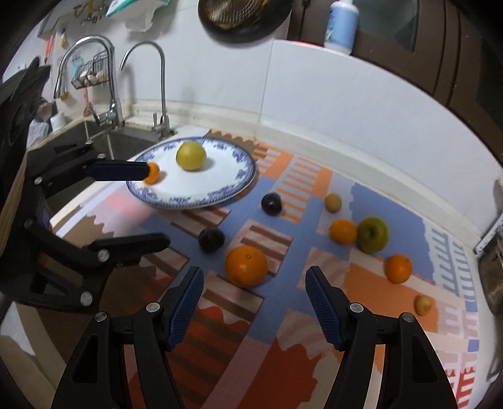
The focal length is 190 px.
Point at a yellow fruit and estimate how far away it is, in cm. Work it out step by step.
Pixel: (190, 155)
Edges: (184, 170), (198, 142)
Span in the image = sqrt((198 - 184)**2 + (170 - 142)**2) = 31 px
True span ~ 4.8 cm
Distance from the camera = focal length * true span / span in the image = 190 * 4.8 / 31 = 29.4 cm
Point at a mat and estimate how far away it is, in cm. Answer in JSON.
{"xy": [409, 220], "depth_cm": 29.6}
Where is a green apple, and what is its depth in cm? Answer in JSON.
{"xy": [373, 234], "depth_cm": 20.9}
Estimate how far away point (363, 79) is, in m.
0.252
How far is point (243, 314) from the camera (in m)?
0.160
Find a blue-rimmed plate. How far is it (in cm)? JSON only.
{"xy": [239, 176], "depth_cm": 29.3}
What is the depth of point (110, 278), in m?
0.157
